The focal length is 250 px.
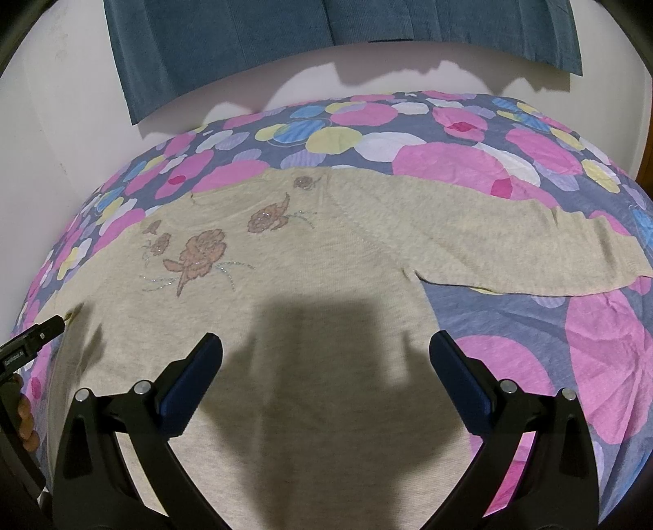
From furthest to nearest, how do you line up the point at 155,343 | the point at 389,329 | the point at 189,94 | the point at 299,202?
the point at 189,94 > the point at 299,202 > the point at 155,343 > the point at 389,329

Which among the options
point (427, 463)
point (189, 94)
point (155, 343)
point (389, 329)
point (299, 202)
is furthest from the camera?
point (189, 94)

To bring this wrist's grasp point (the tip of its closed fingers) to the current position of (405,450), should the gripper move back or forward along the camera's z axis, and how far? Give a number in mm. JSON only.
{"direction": "back", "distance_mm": 27}

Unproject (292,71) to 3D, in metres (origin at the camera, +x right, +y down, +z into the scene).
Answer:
(-0.099, -0.544, 0.560)

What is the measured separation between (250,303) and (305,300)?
0.151ft

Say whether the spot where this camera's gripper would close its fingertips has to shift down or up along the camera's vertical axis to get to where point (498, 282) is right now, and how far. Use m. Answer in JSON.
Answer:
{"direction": "up", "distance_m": 0.021}

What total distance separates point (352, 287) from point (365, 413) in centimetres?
9.1

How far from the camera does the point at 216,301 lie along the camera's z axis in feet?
0.666

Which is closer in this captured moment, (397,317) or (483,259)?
(397,317)

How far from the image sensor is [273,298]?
0.193 metres

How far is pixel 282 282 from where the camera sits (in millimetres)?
202

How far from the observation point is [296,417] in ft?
0.421

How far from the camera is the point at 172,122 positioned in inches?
24.41

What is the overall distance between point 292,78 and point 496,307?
737mm

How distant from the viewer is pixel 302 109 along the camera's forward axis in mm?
561

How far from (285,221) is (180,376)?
0.677ft

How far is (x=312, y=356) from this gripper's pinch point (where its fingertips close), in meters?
0.037

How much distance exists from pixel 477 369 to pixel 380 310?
0.096m

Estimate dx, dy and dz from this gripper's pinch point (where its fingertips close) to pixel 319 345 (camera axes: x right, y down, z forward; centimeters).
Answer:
(-0.6, 1.8, 3.0)

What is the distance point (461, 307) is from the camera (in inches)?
6.35

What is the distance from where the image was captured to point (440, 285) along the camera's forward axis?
179 millimetres

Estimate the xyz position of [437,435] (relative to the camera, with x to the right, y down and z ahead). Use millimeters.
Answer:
(60, 94, 103)

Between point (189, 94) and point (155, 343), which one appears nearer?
point (155, 343)

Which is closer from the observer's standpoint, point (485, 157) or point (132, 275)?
point (132, 275)

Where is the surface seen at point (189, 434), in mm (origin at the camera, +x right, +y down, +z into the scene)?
(-93, 117, 122)

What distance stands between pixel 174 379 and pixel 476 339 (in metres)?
0.170

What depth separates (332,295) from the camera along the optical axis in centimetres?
18.4
